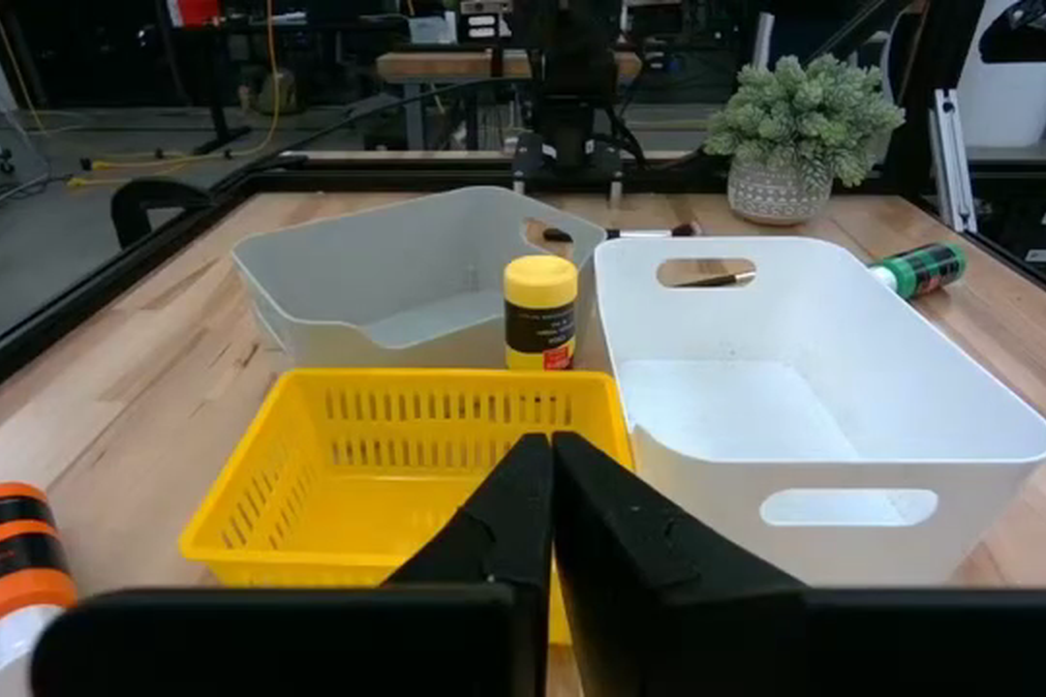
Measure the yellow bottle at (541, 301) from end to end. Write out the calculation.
Real size ≈ 5.2 cm
Opposite edges: (541, 256), (541, 368)
Size in the image = 368 − 256 = 112 px
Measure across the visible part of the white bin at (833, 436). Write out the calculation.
Real size ≈ 21.9 cm
Opposite edges: (602, 245), (969, 549)
Size in the image = √((969 − 602)² + (549 − 245)²) = 477 px
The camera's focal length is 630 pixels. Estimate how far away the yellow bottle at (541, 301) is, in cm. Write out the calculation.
Depth = focal length × real size ÷ size in the image = 630 × 5.2 ÷ 112 = 29.2 cm
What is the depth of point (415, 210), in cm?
43.4
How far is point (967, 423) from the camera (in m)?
0.242
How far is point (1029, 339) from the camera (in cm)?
41.4
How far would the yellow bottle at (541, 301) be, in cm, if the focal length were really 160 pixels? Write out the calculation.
Depth = focal length × real size ÷ size in the image = 160 × 5.2 ÷ 112 = 7.4 cm
